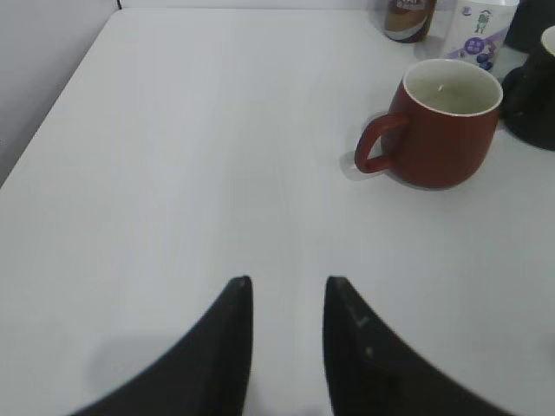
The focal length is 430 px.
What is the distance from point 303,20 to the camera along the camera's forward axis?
58.9cm

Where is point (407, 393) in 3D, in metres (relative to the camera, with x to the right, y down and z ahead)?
(0.020, 0.031, 0.066)

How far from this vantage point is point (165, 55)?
0.531m

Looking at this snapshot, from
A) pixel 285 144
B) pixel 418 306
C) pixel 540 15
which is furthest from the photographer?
pixel 540 15

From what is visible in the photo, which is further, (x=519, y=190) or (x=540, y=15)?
(x=540, y=15)

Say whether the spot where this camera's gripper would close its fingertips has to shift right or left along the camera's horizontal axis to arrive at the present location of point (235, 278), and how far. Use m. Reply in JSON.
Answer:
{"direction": "left", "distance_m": 0.034}

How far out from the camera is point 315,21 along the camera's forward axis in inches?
23.11

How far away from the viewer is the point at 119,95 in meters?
0.475

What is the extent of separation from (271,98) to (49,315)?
0.980ft

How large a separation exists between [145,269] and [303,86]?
276mm

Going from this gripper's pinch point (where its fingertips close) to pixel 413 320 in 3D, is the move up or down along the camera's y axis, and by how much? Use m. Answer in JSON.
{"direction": "down", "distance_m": 0.052}

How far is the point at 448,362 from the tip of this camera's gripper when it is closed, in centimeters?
20.3

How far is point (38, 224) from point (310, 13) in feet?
1.458

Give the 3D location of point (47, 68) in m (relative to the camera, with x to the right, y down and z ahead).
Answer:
(-0.265, -0.145, 0.496)

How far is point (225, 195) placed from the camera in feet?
1.229

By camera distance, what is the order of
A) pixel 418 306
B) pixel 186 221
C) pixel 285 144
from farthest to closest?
1. pixel 285 144
2. pixel 186 221
3. pixel 418 306

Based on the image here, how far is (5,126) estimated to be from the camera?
449 millimetres

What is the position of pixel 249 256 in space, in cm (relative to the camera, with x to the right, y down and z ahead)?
(-2.2, 4.9, 33.1)

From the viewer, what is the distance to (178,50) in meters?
0.540

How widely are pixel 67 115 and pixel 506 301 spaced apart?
438mm

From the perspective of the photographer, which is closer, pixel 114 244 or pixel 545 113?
pixel 114 244

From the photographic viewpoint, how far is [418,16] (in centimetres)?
51.7

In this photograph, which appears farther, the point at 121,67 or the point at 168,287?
the point at 121,67

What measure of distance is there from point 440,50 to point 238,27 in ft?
0.859

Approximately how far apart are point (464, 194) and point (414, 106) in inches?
3.76

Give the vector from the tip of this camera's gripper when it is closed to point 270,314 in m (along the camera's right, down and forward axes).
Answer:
(-0.007, 0.049, 0.179)

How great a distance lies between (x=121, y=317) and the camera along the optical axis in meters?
0.299
